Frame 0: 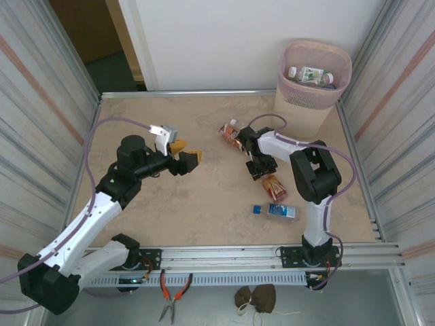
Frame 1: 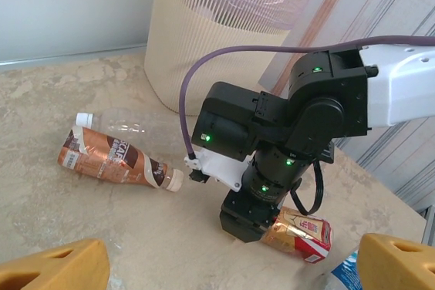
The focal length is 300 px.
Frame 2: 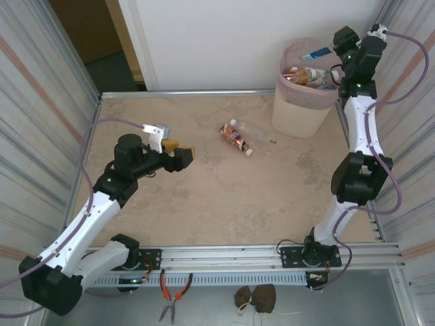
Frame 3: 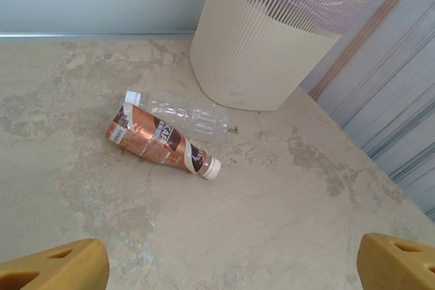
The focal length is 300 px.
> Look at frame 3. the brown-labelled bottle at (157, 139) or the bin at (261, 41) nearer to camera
Looks like the brown-labelled bottle.
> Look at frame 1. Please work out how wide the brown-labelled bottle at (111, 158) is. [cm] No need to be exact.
Best guess: 6 cm.
